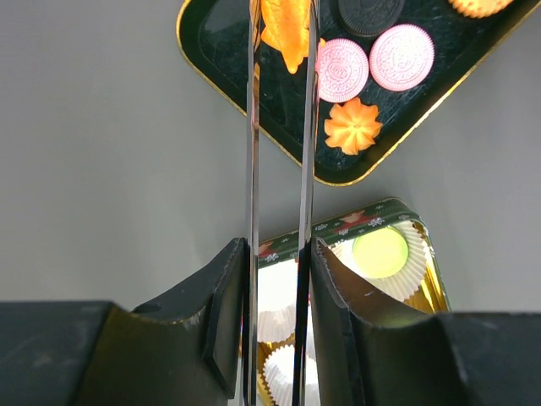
(1) I want to know how far point (259, 276) is from the camera. Measure in mm. Tell me briefly.
Solution: Maybe 275 millimeters.
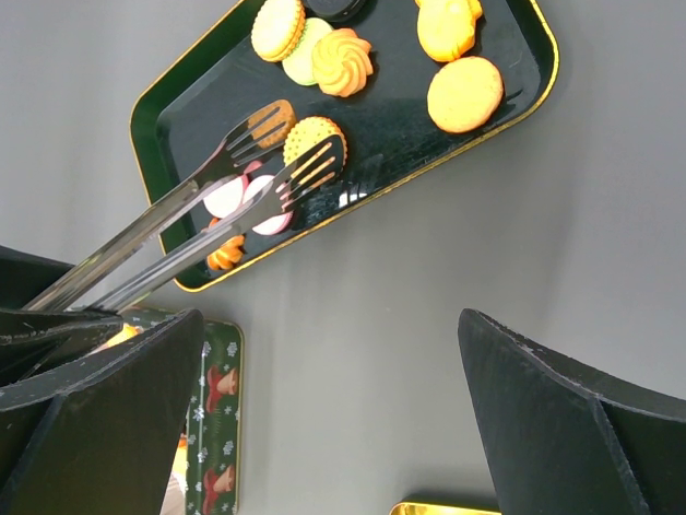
(2) I want to know how far point (27, 121) is from the camera. Measure in mm. Tell me briefly.
Solution: Maybe 509 millimeters.
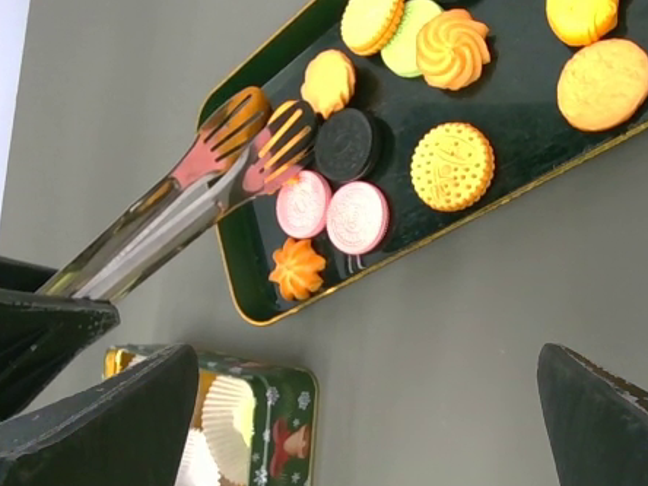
(3) I want to know how far point (572, 435) is from the camera. Measure in mm. Tell me briefly.
Solution: Maybe 116 millimeters.
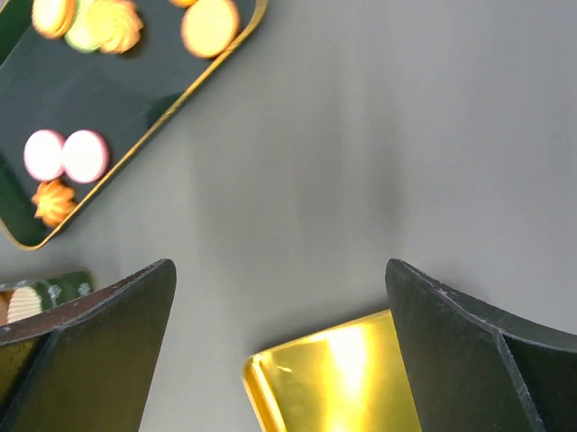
(4) I want to know how far point (334, 274) is from the camera. Measure in mm. Tell me briefly.
Solution: Maybe 261 millimeters.
